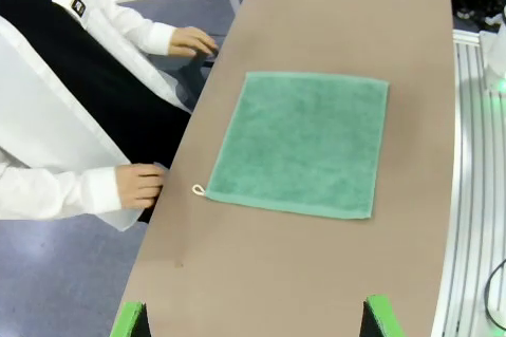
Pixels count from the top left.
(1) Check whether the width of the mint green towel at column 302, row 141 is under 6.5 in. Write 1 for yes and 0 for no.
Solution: 0
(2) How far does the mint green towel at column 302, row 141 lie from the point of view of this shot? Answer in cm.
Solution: around 79.6 cm
